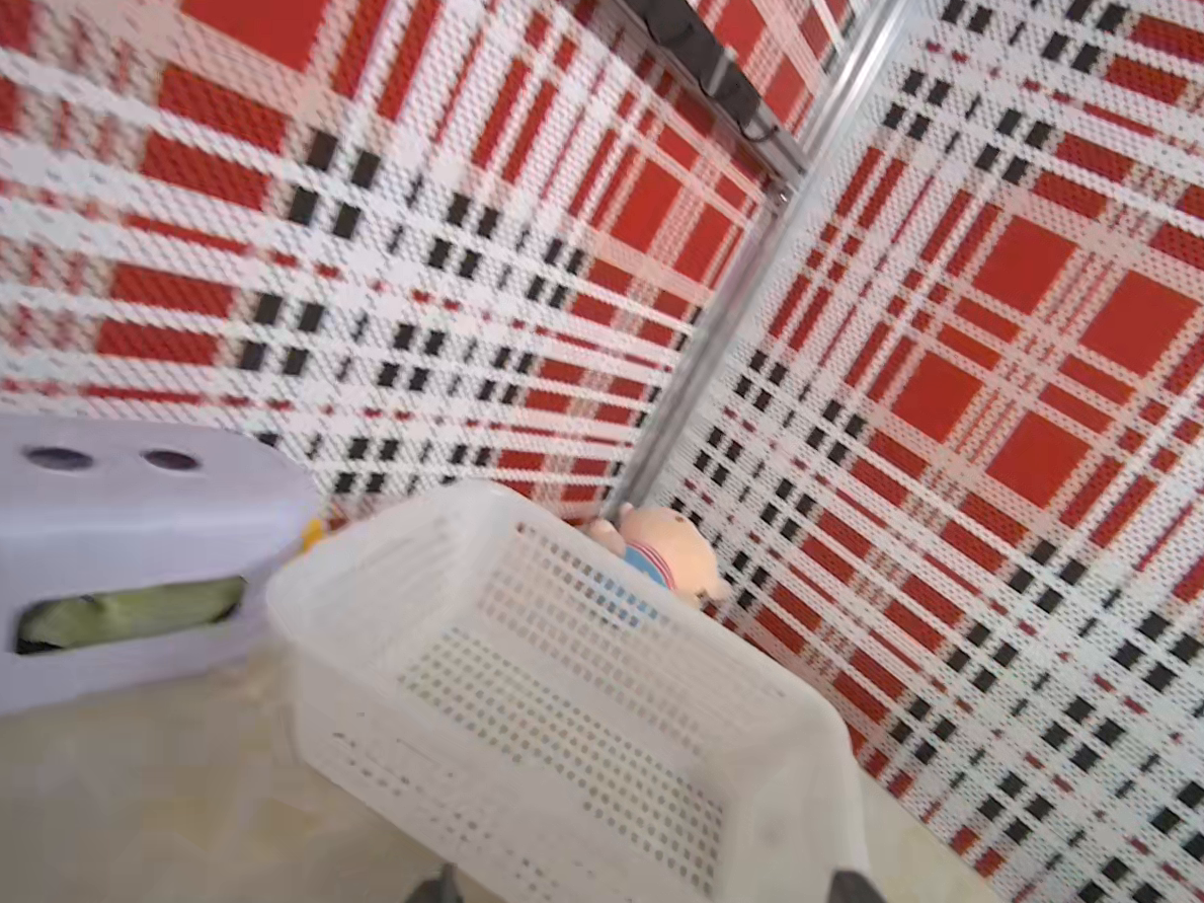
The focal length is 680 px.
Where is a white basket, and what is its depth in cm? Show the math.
Position in the image: (530, 704)
Opposite edges: (473, 876), (671, 595)
Apparent size = √((671 − 473)² + (876 − 595)²) = 344 px
True size ≈ 24.5 cm
Distance = focal length × true size / apparent size = 680 × 24.5 / 344 = 48.4 cm
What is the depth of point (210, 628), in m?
0.383
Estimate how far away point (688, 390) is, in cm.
86.8
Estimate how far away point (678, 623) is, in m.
0.549
